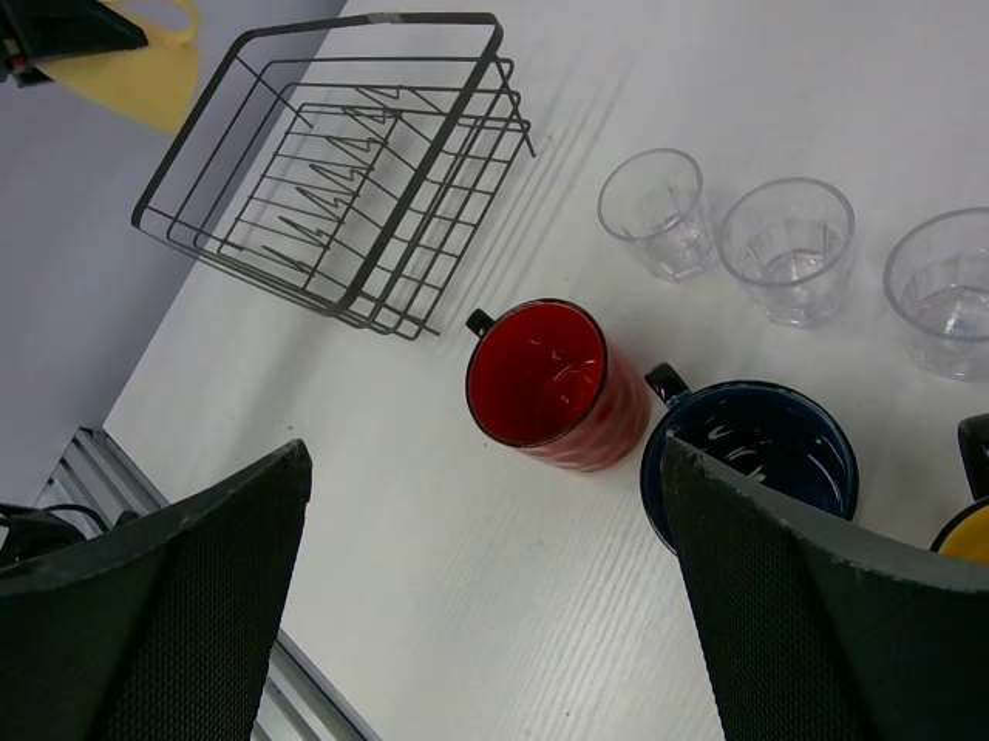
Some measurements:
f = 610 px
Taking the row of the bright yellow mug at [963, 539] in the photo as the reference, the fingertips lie above it.
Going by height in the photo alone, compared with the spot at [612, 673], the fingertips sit higher.
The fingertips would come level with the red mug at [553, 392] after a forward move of 173 mm.
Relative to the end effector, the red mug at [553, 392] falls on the right.
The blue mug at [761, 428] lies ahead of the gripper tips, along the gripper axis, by 87 mm.
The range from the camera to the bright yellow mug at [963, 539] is 220 mm.
